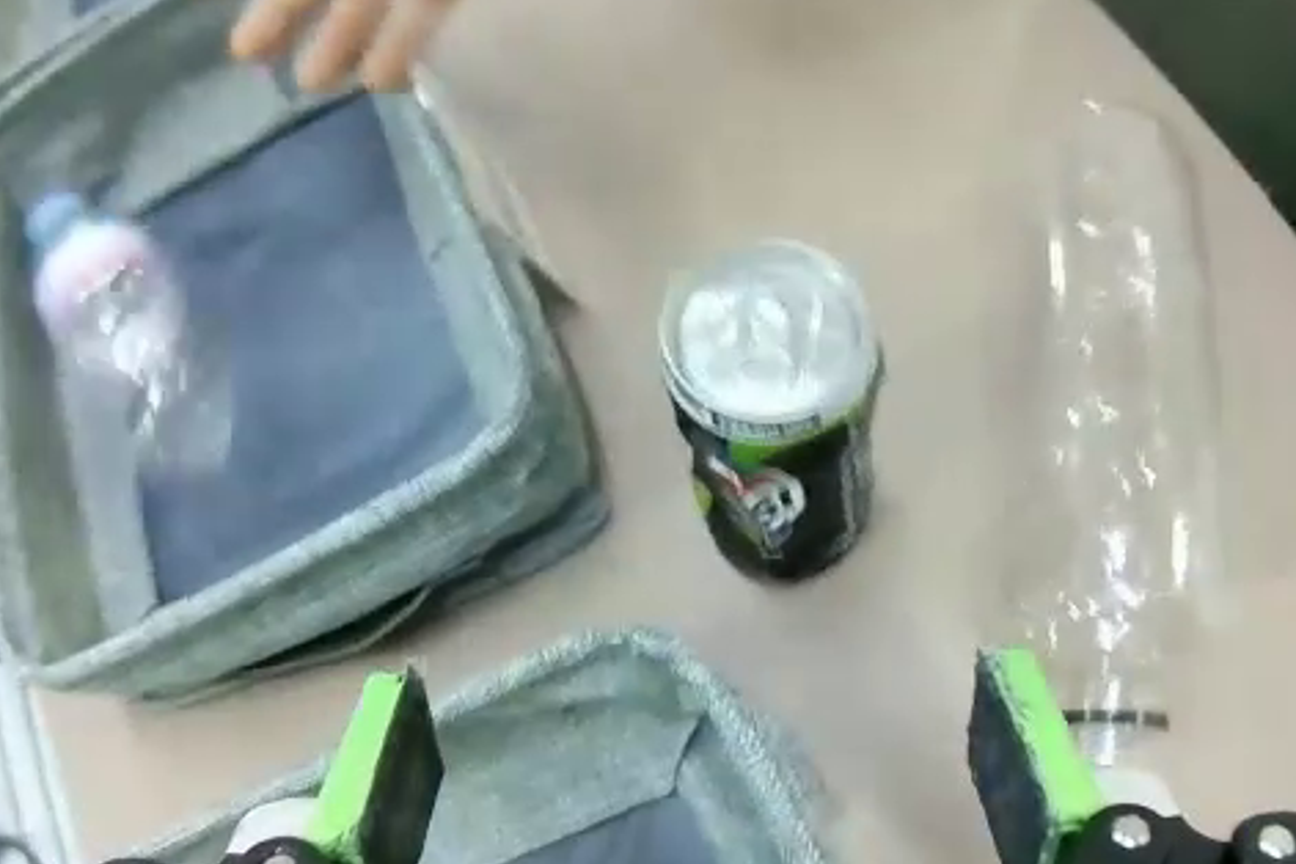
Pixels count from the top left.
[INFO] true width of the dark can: 5.3 centimetres.
